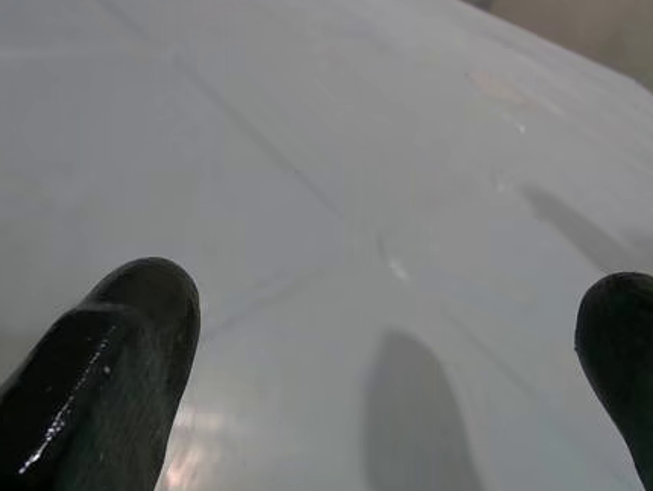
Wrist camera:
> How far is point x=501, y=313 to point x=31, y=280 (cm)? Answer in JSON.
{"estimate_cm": 12.4}
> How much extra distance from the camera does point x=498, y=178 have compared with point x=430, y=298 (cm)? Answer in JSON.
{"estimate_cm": 10.5}
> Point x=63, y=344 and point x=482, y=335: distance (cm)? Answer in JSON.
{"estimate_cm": 12.0}
